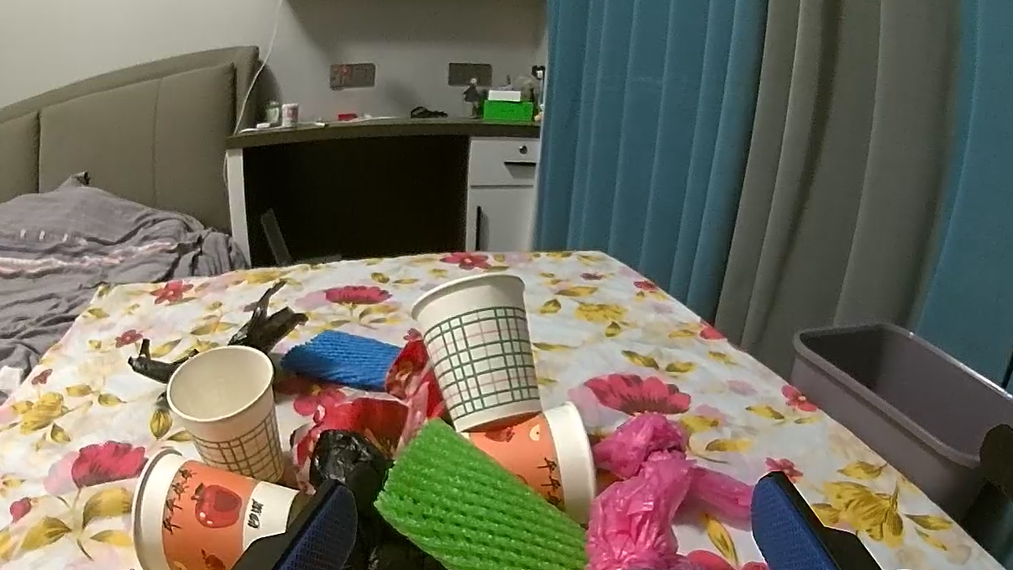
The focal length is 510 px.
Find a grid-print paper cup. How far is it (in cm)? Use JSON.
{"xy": [474, 319], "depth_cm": 27.3}
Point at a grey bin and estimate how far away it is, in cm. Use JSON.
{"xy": [898, 391], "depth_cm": 53.9}
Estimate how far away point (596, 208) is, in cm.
116.2
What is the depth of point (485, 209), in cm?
148.7
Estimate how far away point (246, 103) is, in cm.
137.2
